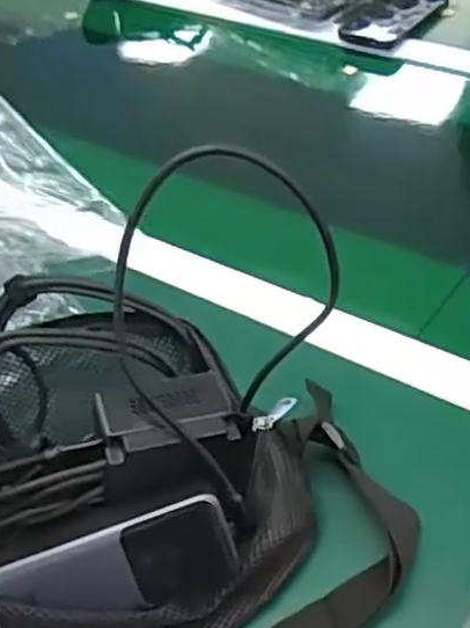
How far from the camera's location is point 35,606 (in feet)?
1.322

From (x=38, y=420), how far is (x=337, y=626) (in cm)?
25.4

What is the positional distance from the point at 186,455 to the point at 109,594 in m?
0.090

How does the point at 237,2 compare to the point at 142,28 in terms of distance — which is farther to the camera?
the point at 142,28

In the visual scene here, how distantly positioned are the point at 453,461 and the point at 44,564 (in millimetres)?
267

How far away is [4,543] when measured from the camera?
437mm

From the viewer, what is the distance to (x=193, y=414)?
1.445 ft

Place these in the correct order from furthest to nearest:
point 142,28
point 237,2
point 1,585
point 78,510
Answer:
1. point 142,28
2. point 237,2
3. point 78,510
4. point 1,585

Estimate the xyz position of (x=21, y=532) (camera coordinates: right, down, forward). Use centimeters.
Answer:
(-12.4, 13.1, 44.6)

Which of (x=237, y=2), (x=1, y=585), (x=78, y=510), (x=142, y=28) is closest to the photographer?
(x=1, y=585)

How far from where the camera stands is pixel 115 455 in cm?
42.7

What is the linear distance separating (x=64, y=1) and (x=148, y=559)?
38.70 inches

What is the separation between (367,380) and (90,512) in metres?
0.207

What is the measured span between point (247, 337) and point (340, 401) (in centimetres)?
10.6

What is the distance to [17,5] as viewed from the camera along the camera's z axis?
54.66 inches

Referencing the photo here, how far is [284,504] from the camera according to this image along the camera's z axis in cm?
44.5

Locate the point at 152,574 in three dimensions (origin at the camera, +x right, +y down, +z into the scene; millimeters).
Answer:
(-87, 278, 774)

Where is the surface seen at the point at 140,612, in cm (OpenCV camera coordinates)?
(-5.3, 16.9, 40.9)

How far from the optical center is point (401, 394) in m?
0.510

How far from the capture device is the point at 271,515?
44.0cm

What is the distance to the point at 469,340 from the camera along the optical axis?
0.566m

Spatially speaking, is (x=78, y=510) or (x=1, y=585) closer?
(x=1, y=585)
